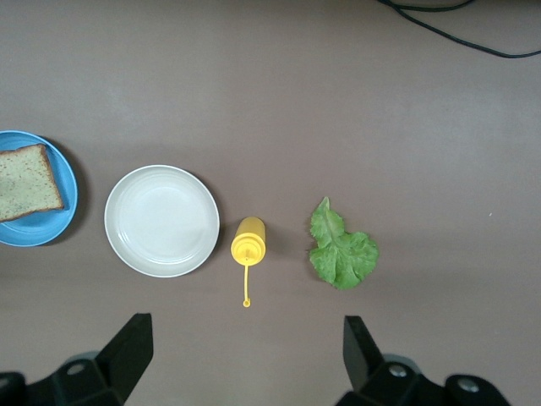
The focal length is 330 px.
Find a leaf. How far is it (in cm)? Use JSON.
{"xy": [344, 257], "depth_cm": 58.9}
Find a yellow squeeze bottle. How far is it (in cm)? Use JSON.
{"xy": [248, 241], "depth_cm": 44.3}
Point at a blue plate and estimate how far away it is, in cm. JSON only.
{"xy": [35, 228], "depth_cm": 58.1}
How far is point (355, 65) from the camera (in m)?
0.551
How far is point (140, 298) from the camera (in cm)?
60.9
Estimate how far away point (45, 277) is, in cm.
60.2
